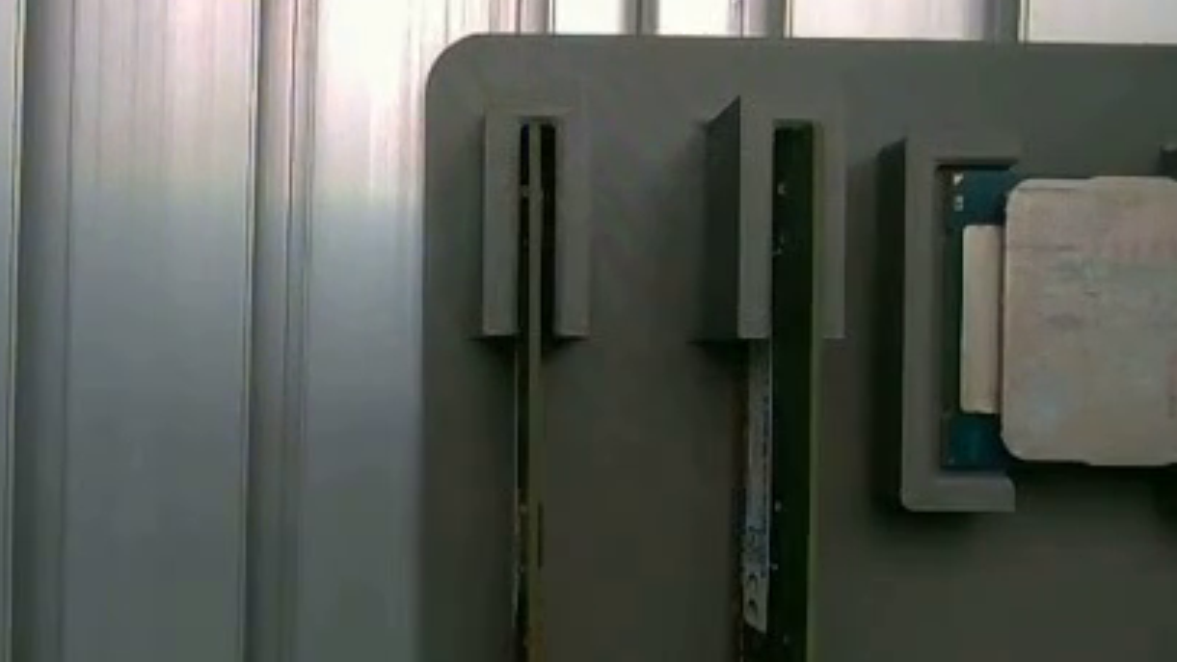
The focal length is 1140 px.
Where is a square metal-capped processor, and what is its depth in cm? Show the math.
Pixel: (1126, 290)
Edge pixels: (1129, 177), (1129, 463)
Apparent size = 463 - 177 = 286 px
Physical size ~ 4.3 cm
Depth = focal length * physical size / apparent size = 1140 * 4.3 / 286 = 17.1 cm
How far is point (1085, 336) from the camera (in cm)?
17.0
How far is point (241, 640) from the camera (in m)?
0.191
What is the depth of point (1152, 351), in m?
0.170
